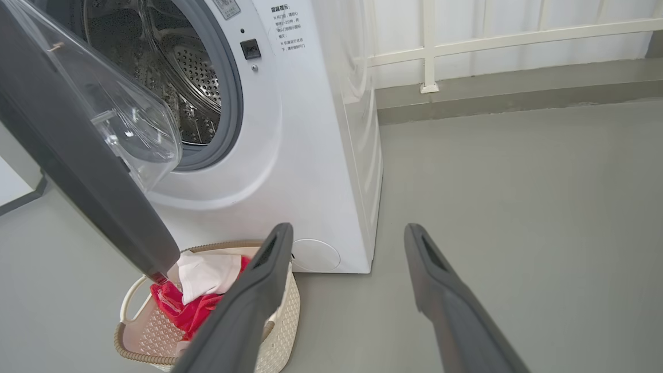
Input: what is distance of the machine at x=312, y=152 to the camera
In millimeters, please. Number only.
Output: 439
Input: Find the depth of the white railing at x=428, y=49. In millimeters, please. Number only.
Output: 1191
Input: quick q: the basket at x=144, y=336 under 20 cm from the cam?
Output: no
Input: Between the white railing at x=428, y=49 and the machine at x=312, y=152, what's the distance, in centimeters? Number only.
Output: 100.7
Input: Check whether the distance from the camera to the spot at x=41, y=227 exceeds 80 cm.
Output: yes
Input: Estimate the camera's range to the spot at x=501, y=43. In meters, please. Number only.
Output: 1.142
